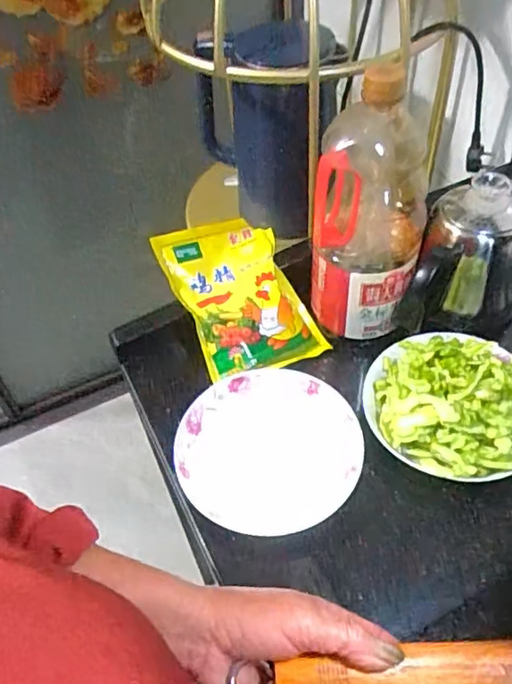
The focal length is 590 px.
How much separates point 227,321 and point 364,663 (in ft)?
1.281

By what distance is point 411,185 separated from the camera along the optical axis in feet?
1.783

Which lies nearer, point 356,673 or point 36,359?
point 356,673

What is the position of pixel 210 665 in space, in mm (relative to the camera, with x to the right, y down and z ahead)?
(-25, 180, 324)

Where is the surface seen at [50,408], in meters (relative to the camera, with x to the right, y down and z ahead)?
(-0.550, 0.179, 1.577)

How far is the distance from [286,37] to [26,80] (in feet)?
1.899

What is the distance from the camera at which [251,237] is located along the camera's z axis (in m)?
0.688

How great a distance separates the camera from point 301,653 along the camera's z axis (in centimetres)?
32.3

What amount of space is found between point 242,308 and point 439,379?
0.727ft

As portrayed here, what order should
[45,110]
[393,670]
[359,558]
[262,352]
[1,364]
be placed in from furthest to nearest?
[1,364], [45,110], [262,352], [359,558], [393,670]

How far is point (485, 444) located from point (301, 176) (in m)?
0.600

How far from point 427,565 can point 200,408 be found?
0.261 m

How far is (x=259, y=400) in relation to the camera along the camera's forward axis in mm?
611

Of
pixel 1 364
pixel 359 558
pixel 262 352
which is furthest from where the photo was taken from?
pixel 1 364

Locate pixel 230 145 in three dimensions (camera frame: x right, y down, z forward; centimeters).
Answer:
(-4.0, -31.4, 95.0)

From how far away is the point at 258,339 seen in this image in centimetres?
63.8

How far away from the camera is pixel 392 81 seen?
47.9 centimetres

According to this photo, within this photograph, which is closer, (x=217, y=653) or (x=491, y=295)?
(x=217, y=653)

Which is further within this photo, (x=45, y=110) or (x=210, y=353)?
(x=45, y=110)

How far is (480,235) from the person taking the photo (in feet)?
1.983

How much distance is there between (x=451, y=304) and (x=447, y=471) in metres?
0.227

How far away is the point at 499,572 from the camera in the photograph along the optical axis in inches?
19.84

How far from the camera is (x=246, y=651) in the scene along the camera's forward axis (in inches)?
12.69
